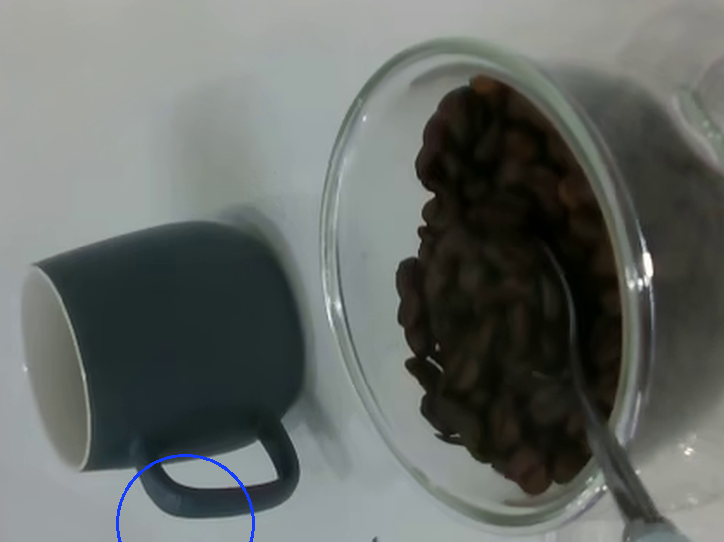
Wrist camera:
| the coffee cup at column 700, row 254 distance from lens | 162 mm |
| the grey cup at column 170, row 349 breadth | 111 mm |
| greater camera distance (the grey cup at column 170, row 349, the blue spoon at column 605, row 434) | the grey cup |
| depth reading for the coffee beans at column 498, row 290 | 183 mm |
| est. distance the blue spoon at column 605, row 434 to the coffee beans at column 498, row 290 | 32 mm |
